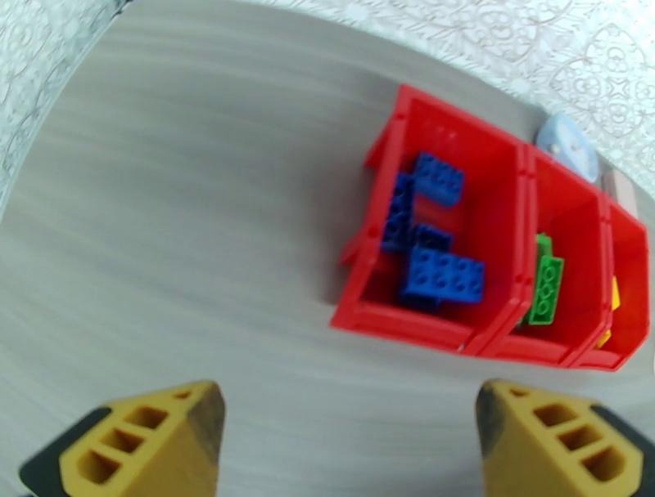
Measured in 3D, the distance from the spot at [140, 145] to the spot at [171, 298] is 14.0 centimeters.
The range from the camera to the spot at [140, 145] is 25.4 centimeters.
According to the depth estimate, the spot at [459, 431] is 25.6 centimeters from the camera.
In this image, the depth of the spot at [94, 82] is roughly 25.6 centimeters.
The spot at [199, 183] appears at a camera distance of 26.0 centimeters.
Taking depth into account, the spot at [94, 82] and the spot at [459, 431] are 50.3 centimeters apart.
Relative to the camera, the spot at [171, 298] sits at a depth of 23.2 centimeters.
